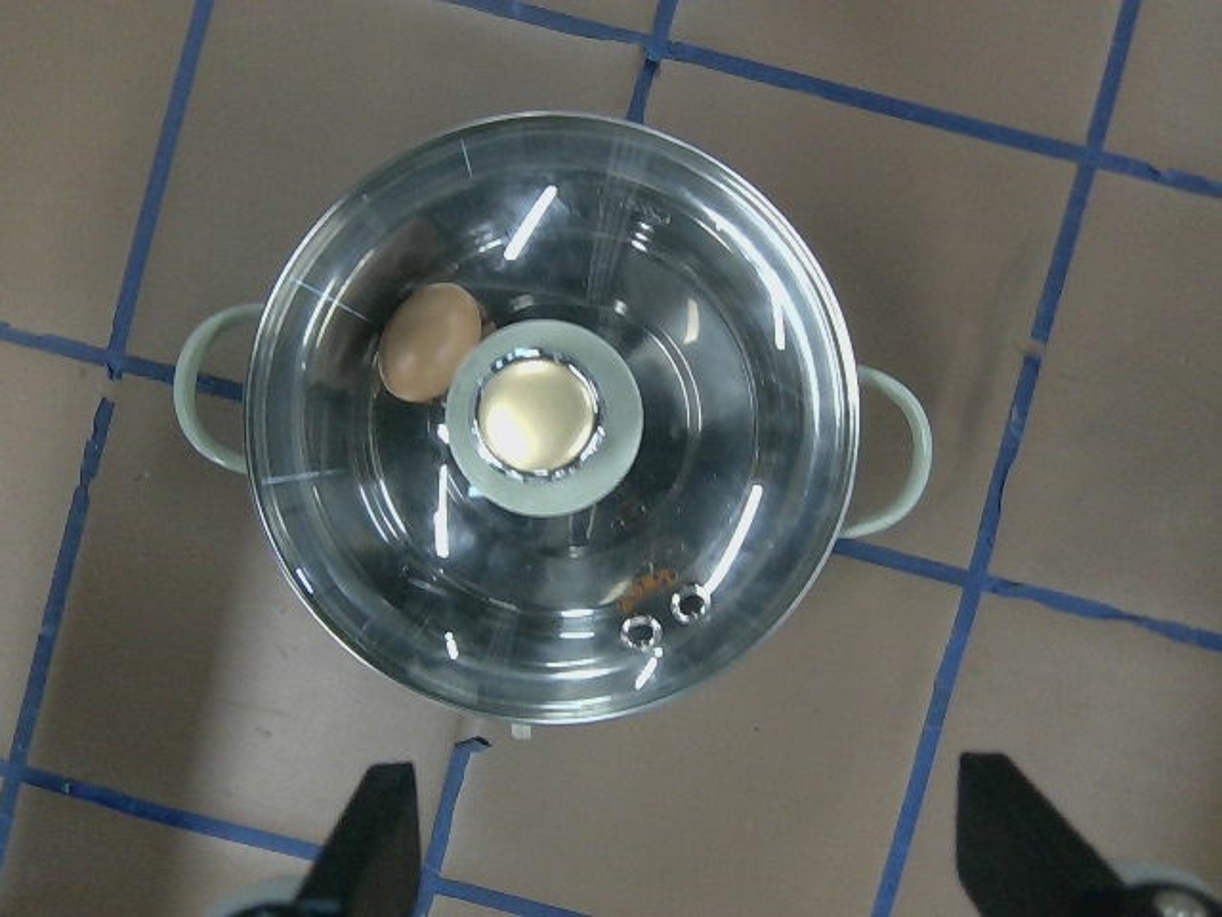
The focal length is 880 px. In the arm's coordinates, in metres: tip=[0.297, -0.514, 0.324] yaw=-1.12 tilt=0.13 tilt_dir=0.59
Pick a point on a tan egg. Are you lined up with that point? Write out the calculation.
Tan egg: pixel (434, 329)
Spot straight below the gripper: (656, 617)
Error right in the picture ≈ -0.100 m
Error up in the picture ≈ 0.129 m
Picture right, in the arm's axes = (cos(yaw), sin(yaw)) = (cos(-1.12), sin(-1.12)) = (0.436, -0.900)
Picture up, in the arm's axes = (-sin(yaw), cos(yaw)) = (0.900, 0.436)
Move = error right × picture right + error up × picture up = -0.100 × (0.436, -0.900) + 0.129 × (0.900, 0.436) = (0.073, 0.146) m
Goal = tip + move = (0.297, -0.514) + (0.073, 0.146) = (0.370, -0.368) m
Distance to move = √(0.073² + 0.146²) = 0.163 m
Lined up (within 0.02 m)? 0.163 ≥ 0.02, so no
